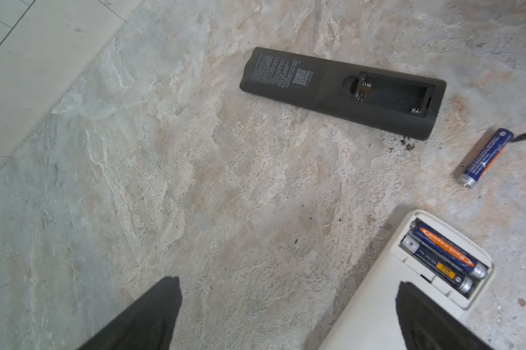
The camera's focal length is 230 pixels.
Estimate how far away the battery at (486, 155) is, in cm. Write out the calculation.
Physical size ~ 4.5 cm
Opposite edges: (462, 185), (508, 130)
Size in the image = sqrt((508 - 462)**2 + (185 - 130)**2) = 72 px
Distance = focal length * physical size / size in the image = 230 * 4.5 / 72 = 14.4 cm
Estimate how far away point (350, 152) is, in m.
0.195
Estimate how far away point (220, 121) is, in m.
0.249
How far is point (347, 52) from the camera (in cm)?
21.5
